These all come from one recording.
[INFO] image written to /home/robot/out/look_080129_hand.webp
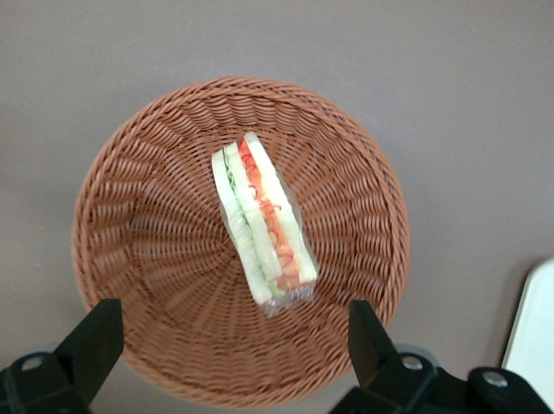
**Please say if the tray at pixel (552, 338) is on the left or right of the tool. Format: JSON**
{"value": "right"}

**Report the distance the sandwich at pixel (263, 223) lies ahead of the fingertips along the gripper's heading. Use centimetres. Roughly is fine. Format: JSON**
{"value_cm": 11}

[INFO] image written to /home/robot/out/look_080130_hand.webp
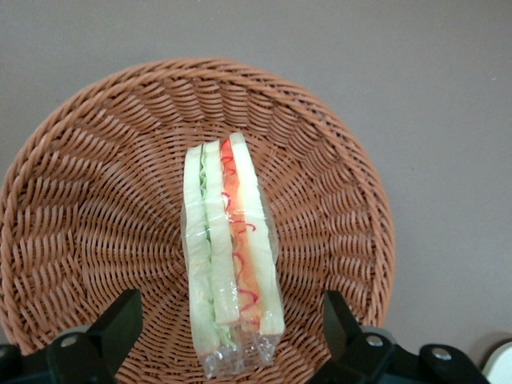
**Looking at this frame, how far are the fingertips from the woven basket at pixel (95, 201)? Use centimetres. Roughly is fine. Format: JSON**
{"value_cm": 17}

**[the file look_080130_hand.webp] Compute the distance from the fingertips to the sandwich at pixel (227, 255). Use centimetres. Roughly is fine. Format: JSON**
{"value_cm": 2}

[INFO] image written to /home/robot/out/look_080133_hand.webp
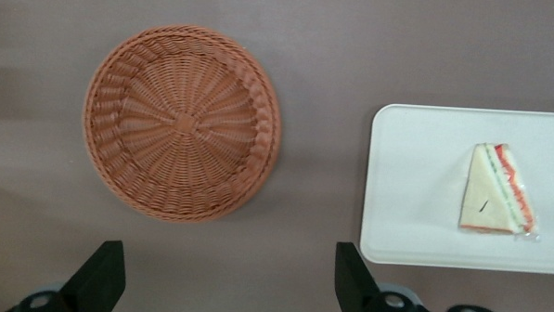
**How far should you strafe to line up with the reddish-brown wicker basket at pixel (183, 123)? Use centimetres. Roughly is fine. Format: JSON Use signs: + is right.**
{"right_cm": -11}

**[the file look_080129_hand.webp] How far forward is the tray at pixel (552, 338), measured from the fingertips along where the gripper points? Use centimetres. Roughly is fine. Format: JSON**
{"value_cm": 21}

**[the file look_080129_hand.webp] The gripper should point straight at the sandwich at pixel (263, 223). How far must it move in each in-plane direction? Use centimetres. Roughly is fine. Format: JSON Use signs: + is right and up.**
{"right_cm": 1, "up_cm": 0}

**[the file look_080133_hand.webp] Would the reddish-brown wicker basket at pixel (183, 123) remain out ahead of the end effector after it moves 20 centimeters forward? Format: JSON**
{"value": true}

